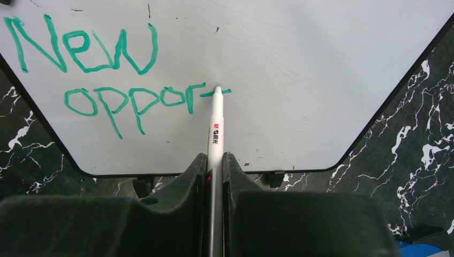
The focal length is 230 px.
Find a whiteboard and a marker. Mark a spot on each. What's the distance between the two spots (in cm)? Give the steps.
Whiteboard: at (120, 63), depth ≈ 15.5 cm
Marker: at (213, 217), depth ≈ 11.0 cm
Offset in the image plane ≈ 10.8 cm
Depth offset = 15.5 - 11.0 = 4.5 cm
Total distance = √(offset in the image plane² + depth offset²) = √(10.8² + 4.5²) = 11.7 cm
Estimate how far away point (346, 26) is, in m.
0.14
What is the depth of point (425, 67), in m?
0.36
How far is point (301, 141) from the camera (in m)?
0.22
